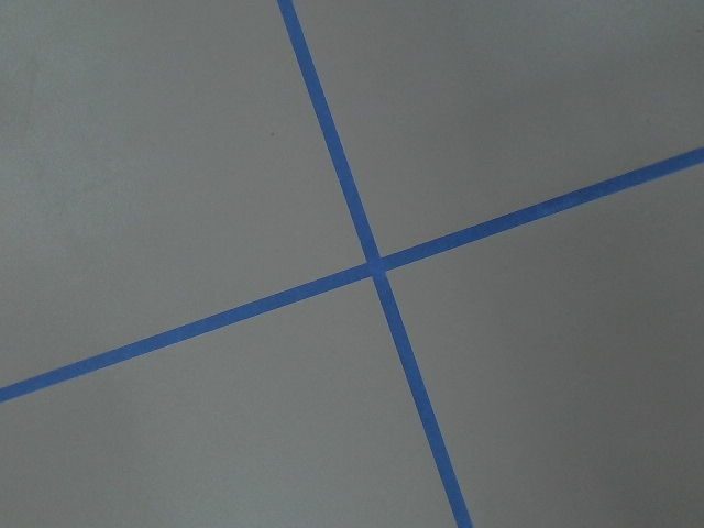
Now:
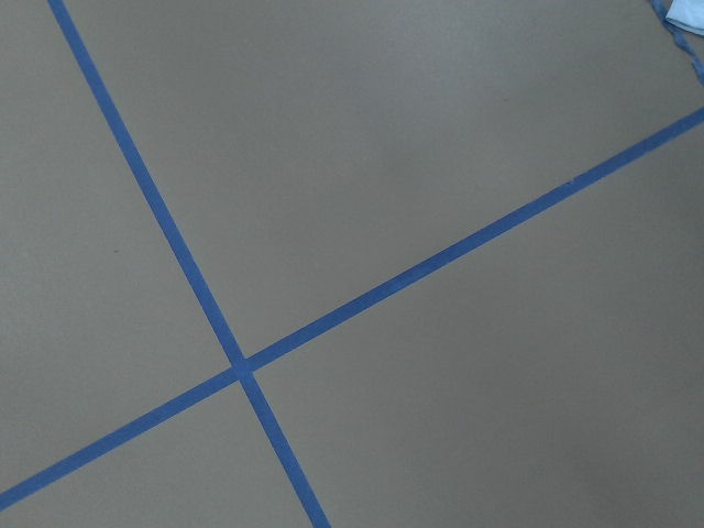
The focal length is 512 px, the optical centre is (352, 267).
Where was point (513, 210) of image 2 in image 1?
[682, 152]
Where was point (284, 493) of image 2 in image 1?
[398, 388]
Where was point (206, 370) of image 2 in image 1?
[342, 261]
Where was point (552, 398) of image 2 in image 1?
[682, 350]
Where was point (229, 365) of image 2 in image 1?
[364, 261]
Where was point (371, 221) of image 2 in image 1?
[528, 141]
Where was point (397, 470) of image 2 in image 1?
[510, 388]
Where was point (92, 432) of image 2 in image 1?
[231, 300]
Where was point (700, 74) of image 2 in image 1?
out of view
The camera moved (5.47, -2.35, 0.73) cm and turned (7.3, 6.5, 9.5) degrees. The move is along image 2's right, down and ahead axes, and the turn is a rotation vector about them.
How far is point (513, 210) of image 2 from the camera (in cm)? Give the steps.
Same point in image 1: (682, 152)
Lens distortion: small
Without the rotation = (682, 152) rotated by (-7.3, -6.5, -9.5) degrees = (583, 180)
Disparity in x = 583 - 513 = 70 px
Pixels from centre = 583 - 352 = 231 px
Depth = (focal length * move right - pixels from centre * move ahead) / disparity = (512 * 5.47 - 231 * 0.73) / 70 = (2800.64 - 168.63) / 70 = 2632.01 / 70 = 37.6 cm
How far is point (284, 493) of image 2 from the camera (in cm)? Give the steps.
Same point in image 1: (398, 388)
Lens distortion: small
Without the rotation = (398, 388) rotated by (-7.3, -6.5, -9.5) degrees = (366, 453)
Disparity in x = 366 - 284 = 82 px
Pixels from centre = 366 - 352 = 14 px
Depth = (focal length * move right - pixels from centre * move ahead) / disparity = (512 * 5.47 - 14 * 0.73) / 82 = (2800.64 - 10.22) / 82 = 2790.42 / 82 = 34.0 cm
